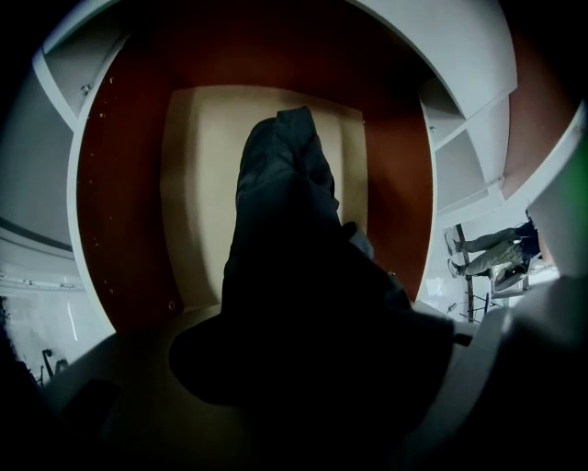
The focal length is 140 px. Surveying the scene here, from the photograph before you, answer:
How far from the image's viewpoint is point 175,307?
12.2cm

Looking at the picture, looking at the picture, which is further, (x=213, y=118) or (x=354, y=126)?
(x=354, y=126)

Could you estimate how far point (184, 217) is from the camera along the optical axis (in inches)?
5.02

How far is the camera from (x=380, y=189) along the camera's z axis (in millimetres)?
172

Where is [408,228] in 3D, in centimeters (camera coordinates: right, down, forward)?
(13.5, -0.6, 14.0)

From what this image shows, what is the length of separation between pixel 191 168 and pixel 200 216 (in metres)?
0.05

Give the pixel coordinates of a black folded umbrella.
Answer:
[285,212]

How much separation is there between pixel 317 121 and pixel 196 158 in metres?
0.16

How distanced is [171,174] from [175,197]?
26mm

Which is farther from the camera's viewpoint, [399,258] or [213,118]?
[399,258]

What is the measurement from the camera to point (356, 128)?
0.566ft

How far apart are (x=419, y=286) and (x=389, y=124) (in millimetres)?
209

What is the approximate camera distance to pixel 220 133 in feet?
0.41

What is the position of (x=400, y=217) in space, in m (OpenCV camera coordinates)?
(0.131, -0.020, 0.150)

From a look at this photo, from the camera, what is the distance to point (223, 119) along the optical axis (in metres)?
0.12

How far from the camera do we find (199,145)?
0.391ft

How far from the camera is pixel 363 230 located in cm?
20.5

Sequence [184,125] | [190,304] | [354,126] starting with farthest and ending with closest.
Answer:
[354,126], [190,304], [184,125]
